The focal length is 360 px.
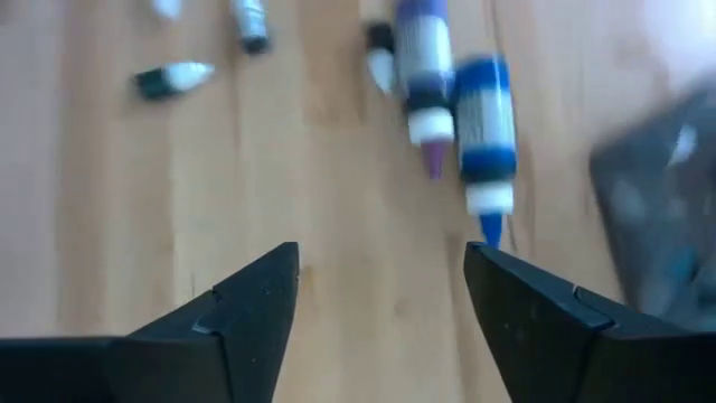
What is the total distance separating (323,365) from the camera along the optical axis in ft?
0.764

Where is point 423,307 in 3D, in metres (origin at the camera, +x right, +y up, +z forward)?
(0.044, -0.070, 0.240)

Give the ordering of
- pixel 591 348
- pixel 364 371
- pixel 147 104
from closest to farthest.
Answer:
pixel 591 348, pixel 364 371, pixel 147 104

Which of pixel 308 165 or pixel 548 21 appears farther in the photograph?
pixel 548 21

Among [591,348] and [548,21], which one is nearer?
[591,348]

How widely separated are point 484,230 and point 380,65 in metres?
0.128

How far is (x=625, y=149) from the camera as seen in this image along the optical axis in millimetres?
259

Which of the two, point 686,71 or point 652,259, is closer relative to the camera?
point 652,259

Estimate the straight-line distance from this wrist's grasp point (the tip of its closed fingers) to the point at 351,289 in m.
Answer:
0.138

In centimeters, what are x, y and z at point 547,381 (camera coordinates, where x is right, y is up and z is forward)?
(3.9, -3.7, 7.4)

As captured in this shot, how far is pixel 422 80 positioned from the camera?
22.8 centimetres

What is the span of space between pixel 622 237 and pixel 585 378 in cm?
23.0

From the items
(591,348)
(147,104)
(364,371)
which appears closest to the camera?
(591,348)

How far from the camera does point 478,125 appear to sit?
0.225 metres

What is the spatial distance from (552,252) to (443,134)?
0.365ft

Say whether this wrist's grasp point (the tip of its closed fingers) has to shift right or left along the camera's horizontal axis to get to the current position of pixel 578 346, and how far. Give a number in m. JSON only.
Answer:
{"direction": "right", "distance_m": 0.029}

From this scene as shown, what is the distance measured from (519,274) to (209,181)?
216mm

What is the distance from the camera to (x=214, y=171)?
0.817 ft

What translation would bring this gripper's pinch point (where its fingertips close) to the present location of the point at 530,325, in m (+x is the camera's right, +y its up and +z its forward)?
(0.027, -0.008, -0.030)

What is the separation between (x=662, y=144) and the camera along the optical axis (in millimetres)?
258

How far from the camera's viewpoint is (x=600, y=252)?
0.248 metres

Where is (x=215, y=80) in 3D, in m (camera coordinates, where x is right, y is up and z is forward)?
(-0.100, 0.086, 0.258)

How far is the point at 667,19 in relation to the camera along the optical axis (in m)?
0.276

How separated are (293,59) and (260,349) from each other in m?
0.231

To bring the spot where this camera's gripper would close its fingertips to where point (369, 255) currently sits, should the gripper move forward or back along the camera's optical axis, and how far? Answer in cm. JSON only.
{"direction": "forward", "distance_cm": 13.5}

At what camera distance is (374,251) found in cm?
24.4

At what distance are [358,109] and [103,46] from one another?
0.621ft
